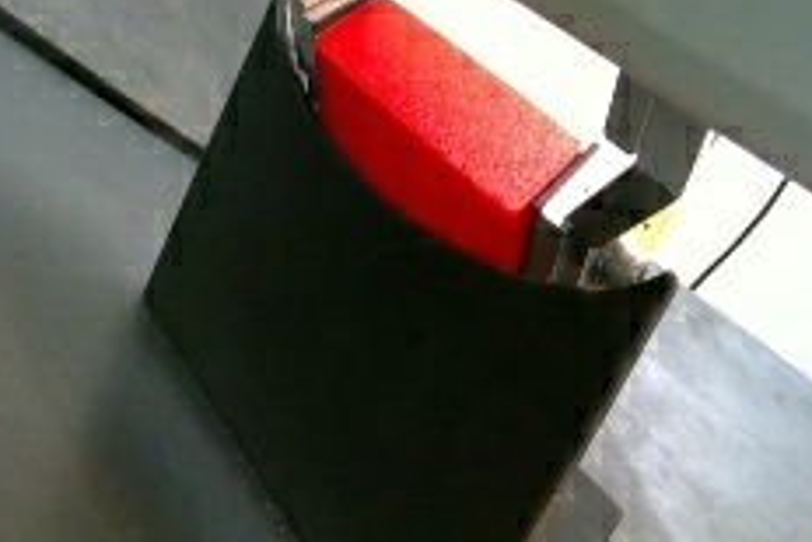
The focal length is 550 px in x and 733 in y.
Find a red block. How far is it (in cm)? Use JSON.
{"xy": [446, 141], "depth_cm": 15.1}
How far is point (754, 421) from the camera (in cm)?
34.6
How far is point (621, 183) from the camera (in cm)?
13.3
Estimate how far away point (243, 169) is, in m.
0.146
